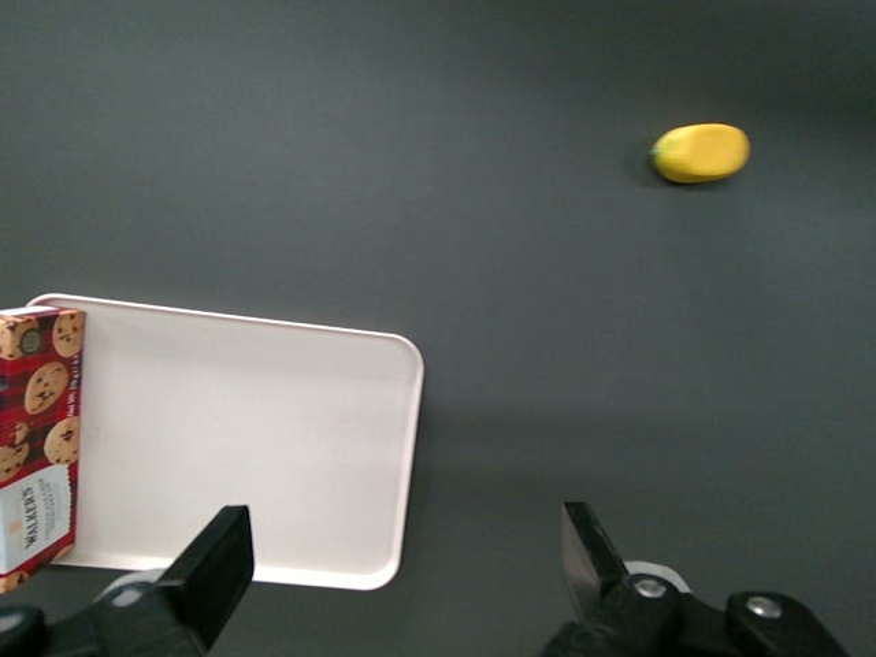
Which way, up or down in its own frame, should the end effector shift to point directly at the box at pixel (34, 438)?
down
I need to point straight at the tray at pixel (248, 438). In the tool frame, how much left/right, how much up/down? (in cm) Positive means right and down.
[-17, 11]
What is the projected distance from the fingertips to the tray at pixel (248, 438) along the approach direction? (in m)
0.34
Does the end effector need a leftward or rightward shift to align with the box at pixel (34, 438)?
left
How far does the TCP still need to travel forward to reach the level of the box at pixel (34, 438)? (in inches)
11
